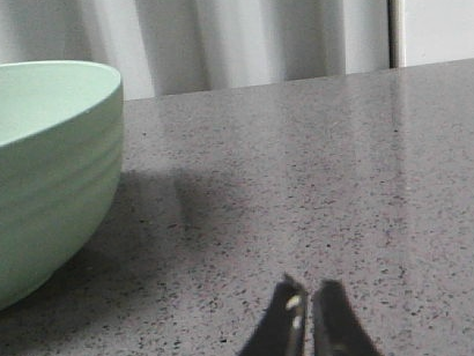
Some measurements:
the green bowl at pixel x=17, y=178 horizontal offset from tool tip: left by 4 inches
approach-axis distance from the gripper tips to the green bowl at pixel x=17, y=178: 4 inches
